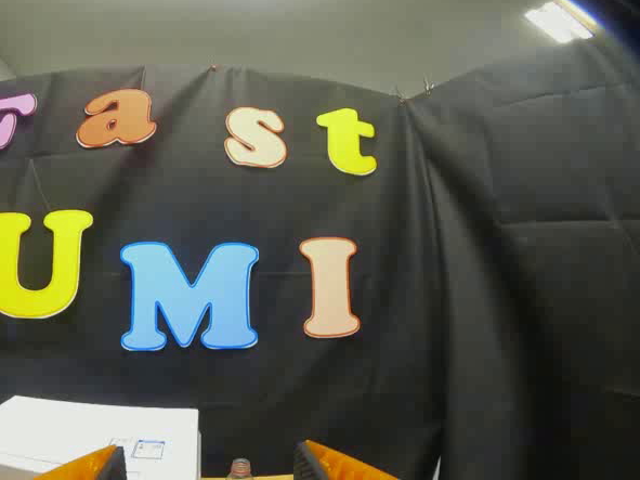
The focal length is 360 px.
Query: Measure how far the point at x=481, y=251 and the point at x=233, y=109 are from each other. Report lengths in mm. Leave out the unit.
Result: 865
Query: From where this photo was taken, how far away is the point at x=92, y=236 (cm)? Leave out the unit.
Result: 72.4
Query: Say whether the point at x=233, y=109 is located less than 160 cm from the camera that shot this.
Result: Yes
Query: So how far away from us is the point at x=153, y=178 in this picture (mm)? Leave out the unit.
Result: 829
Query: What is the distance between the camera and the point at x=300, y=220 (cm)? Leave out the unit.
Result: 96.8
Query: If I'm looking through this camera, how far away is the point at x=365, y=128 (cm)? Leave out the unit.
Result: 116.5
